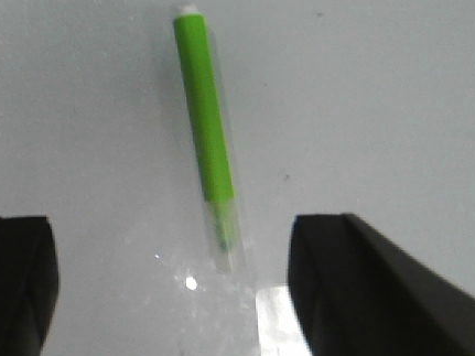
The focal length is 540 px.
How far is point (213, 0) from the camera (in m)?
0.29
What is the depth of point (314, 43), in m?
0.28
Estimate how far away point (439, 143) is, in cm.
27.3
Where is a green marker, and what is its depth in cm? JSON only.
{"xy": [191, 30], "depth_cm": 27.1}
